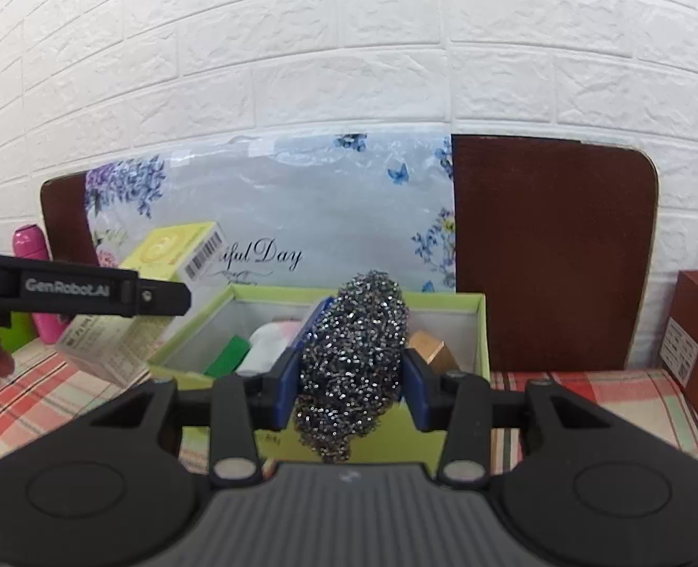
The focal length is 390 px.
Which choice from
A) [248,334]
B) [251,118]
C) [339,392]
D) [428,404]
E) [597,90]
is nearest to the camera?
[428,404]

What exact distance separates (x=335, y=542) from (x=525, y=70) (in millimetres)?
385

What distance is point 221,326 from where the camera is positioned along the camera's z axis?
413mm

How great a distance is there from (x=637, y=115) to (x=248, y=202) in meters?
0.418

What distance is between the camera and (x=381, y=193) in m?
0.359

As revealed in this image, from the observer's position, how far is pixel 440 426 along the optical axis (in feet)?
0.311

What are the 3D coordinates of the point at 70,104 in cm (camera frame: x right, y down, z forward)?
(-42.6, -26.5, 43.5)

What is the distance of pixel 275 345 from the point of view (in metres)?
0.361

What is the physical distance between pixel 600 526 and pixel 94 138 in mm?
619

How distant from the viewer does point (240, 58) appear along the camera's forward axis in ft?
1.178

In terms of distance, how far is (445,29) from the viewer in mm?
303

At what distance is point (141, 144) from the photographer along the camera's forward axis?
16.93 inches

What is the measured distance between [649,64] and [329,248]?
39.3cm

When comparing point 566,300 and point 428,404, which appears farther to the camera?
point 566,300

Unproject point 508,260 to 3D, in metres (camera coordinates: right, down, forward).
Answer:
(0.153, -0.021, 0.353)

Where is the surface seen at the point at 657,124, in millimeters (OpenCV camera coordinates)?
(314, -155, 277)

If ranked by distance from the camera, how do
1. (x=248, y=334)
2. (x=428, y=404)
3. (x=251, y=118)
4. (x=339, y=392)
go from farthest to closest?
(x=248, y=334) > (x=251, y=118) > (x=339, y=392) > (x=428, y=404)

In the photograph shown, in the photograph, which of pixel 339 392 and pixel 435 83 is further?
pixel 435 83

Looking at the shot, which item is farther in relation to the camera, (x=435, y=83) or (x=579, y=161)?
(x=435, y=83)

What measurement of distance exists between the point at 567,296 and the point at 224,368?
33.6 centimetres

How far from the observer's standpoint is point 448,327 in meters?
0.380

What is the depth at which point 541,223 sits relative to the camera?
0.331 meters

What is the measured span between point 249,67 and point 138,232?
0.818ft
